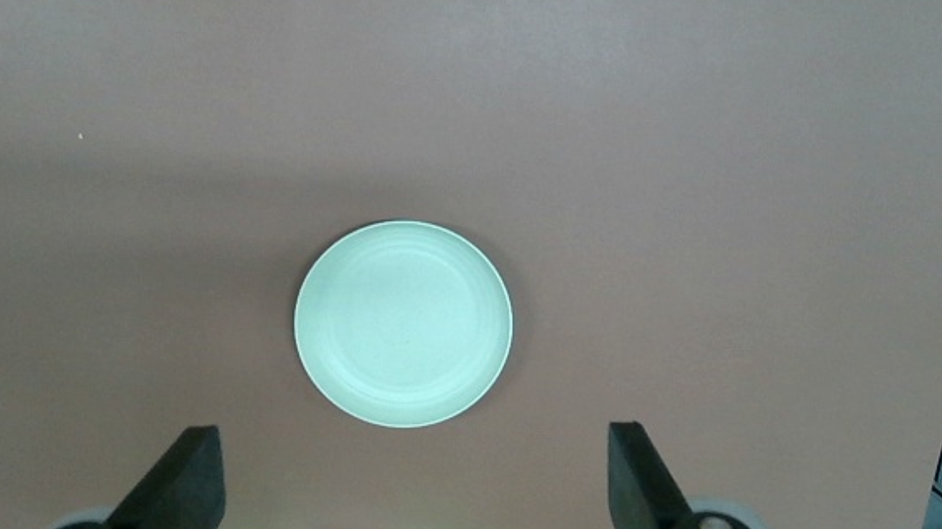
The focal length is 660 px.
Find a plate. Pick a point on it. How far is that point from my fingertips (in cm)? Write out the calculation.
Where the fingertips would meet: pixel (415, 435), depth ~ 16.4 cm
Plate: pixel (405, 308), depth ~ 68.6 cm
Ahead = object depth - fingertip depth = 68.6 - 16.4 = 52.2 cm
Right of the fingertips ~ -4.6 cm
Down from the fingertips ~ 5.7 cm
Straight-line distance = sqrt(ahead**2 + right**2 + down**2) = sqrt(52.2**2 + (-4.6)**2 + 5.7**2) = 52.7 cm
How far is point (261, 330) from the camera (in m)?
0.69
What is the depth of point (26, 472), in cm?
71.7
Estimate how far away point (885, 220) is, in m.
0.69
